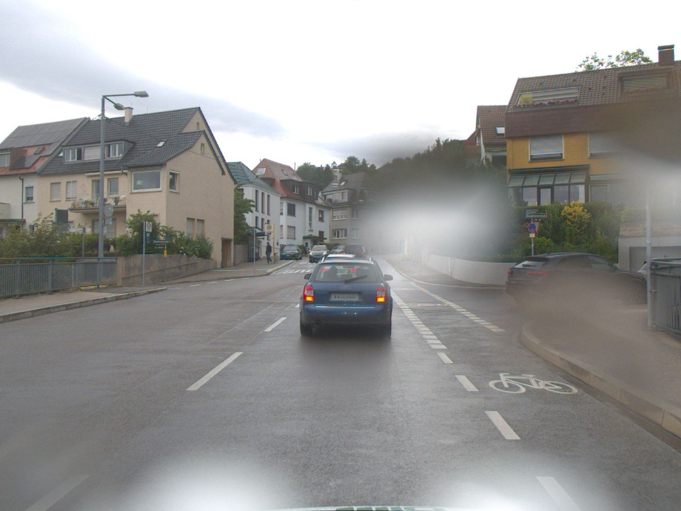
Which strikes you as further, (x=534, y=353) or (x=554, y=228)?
(x=554, y=228)

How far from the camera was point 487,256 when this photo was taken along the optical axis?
35598 millimetres

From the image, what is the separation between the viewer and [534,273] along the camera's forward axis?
19.2m

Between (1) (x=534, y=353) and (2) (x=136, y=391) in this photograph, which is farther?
(1) (x=534, y=353)

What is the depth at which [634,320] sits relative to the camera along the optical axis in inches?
562

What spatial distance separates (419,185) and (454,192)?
18114 mm

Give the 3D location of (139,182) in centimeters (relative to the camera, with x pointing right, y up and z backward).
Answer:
(-1449, 506, -4996)

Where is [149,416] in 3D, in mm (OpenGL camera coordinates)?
(-1812, -1455, -6560)

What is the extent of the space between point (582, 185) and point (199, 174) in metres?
27.0

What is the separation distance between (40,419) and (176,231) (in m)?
42.9

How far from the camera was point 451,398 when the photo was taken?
7.43 m

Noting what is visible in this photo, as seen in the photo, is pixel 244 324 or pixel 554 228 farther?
pixel 554 228

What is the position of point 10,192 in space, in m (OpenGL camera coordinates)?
(-26.48, 4.84, -55.62)

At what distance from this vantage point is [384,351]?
1139 centimetres

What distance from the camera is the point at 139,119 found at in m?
56.9

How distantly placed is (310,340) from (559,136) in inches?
1227

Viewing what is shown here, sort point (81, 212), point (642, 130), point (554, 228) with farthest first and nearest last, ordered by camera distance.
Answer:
1. point (81, 212)
2. point (642, 130)
3. point (554, 228)

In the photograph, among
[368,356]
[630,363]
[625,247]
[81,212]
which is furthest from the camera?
[81,212]

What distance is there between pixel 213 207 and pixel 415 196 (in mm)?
16063

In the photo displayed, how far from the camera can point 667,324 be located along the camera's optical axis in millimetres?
11749

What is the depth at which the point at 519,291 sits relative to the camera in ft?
64.3

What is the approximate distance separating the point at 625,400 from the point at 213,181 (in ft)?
155

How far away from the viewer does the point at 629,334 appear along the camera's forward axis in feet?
39.2
